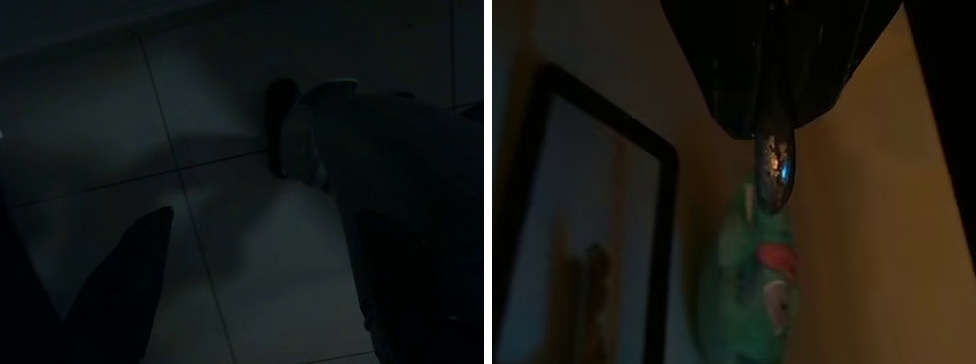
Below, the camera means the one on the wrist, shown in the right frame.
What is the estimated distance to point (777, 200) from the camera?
97mm

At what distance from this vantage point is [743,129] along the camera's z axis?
9.6 centimetres

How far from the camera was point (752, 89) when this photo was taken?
0.086 metres

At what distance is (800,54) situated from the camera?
0.080m

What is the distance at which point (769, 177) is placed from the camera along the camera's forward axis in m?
0.095

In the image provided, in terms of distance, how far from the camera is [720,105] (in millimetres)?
90

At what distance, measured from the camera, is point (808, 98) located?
87 millimetres

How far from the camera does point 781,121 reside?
0.090 metres

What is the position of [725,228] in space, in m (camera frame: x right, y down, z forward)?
(-0.004, 0.020, 0.234)

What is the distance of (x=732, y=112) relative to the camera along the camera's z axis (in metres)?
0.091
